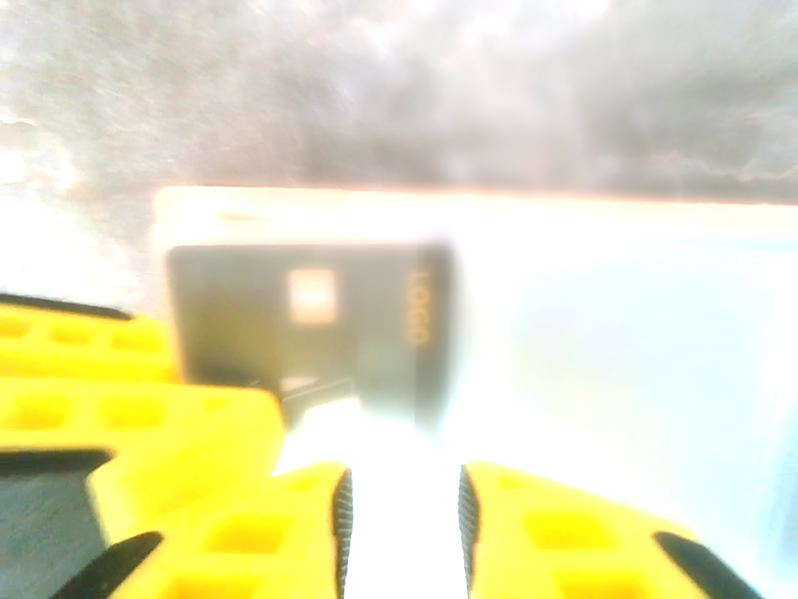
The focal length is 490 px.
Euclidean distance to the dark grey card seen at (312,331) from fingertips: 3.4 cm
